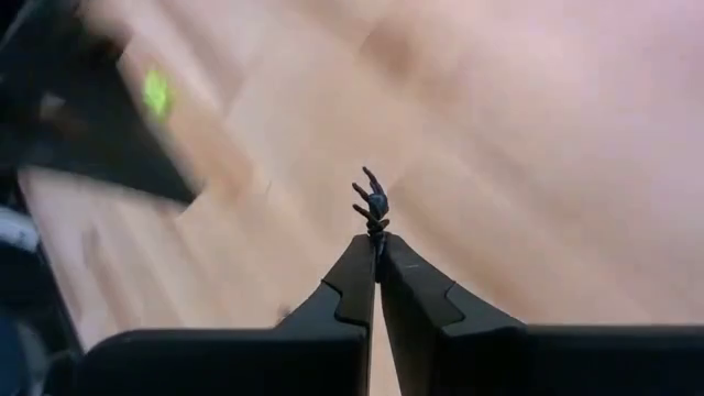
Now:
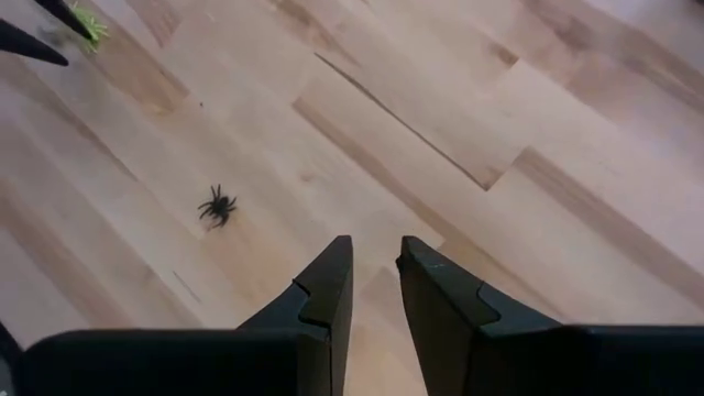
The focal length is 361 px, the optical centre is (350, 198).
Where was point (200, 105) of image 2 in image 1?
[268, 185]
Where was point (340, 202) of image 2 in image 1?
hidden
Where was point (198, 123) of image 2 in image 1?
[266, 210]
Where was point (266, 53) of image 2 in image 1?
[346, 111]
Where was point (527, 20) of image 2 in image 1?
out of view
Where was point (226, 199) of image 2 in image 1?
hidden
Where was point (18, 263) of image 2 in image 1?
hidden
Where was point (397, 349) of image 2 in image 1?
out of view
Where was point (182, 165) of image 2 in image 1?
[249, 262]
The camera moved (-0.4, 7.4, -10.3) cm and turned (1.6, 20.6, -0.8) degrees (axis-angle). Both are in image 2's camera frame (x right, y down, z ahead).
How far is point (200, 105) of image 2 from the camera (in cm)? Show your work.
Match in image 1: (268, 185)
Lens distortion: small
Corrected for the turn = (268, 185) rotated by (-1.6, -20.6, 0.8) degrees = (112, 192)
Disparity in x = 112 - 200 = -88 px
Pixels from centre = 112 - 350 = -238 px
Depth = (focal length · move right - pixels from centre · move ahead) / disparity = (361 · (-0.4) - (-238) · (-10.3)) / (-88) = (-144.4 - 2451.4) / (-88) = -2595.8 / (-88) = 29.5 cm
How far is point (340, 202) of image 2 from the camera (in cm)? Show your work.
Match in image 1: hidden, so can't triangulate
Estimated depth ≈ 27.1 cm
